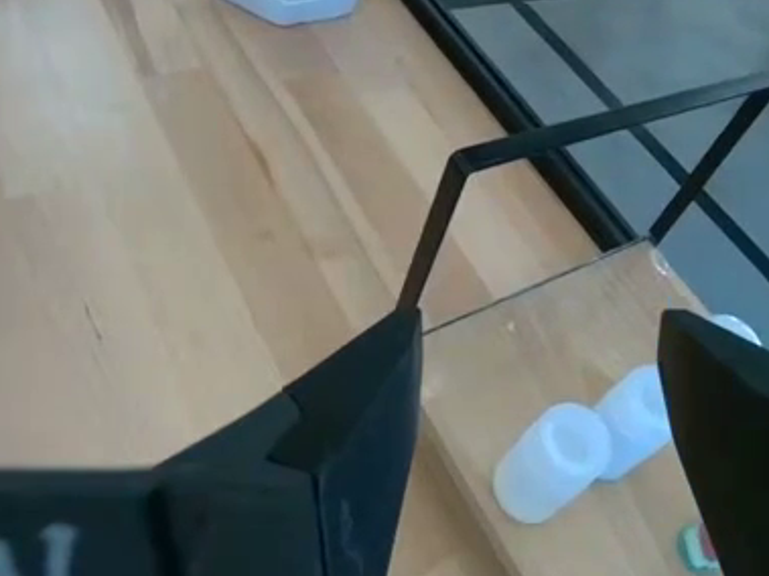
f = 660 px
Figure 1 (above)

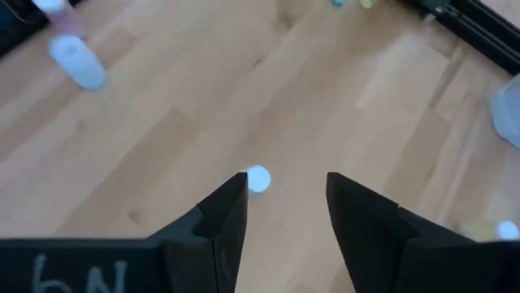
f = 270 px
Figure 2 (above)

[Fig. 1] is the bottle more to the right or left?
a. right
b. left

a.

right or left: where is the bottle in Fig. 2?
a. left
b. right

a.

